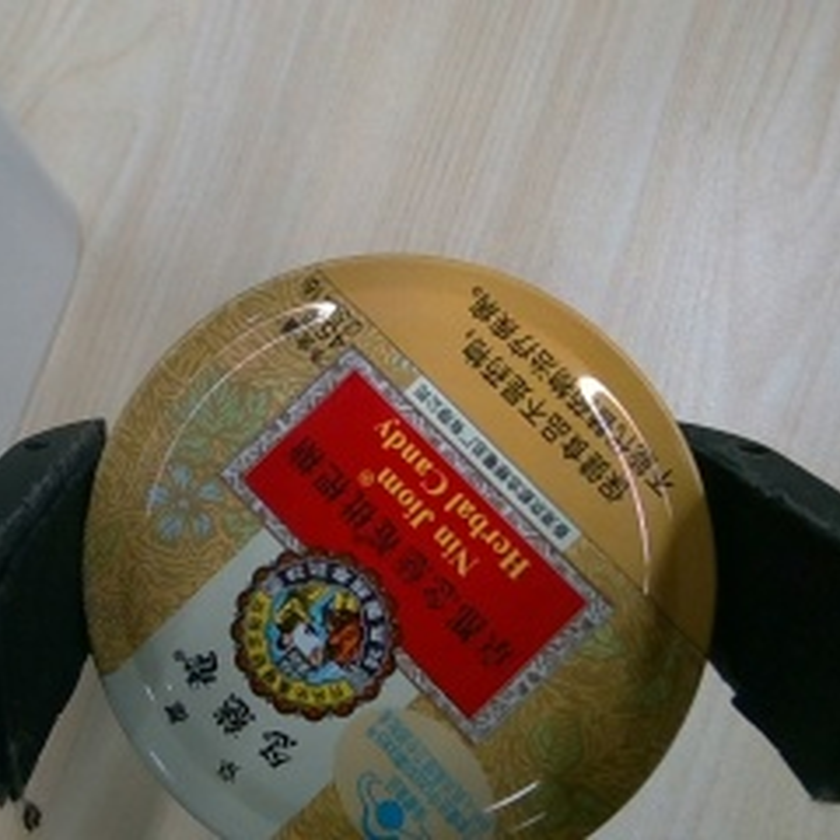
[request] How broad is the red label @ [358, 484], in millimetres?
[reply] 14 mm
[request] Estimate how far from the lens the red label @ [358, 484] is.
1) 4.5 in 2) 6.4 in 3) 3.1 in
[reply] 3
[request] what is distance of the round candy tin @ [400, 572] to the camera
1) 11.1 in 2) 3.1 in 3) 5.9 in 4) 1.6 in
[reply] 2
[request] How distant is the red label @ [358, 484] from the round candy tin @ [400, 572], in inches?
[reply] 0.4 in
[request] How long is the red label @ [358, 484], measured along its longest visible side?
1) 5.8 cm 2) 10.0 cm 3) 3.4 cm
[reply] 3
